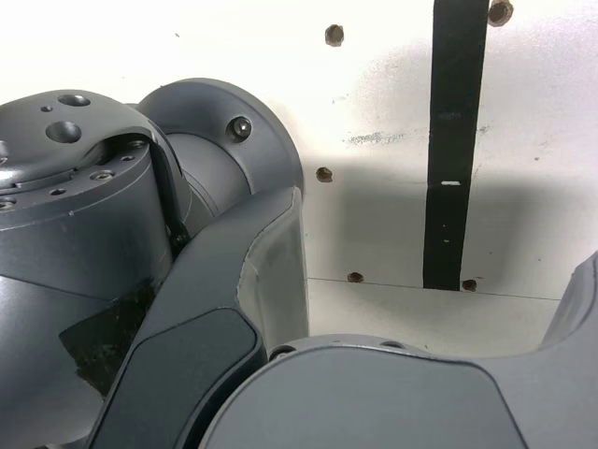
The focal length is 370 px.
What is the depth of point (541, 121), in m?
0.152
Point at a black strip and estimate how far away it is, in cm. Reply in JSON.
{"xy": [460, 19], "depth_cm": 14.2}
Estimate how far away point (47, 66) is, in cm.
20.5
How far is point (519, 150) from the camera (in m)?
0.161
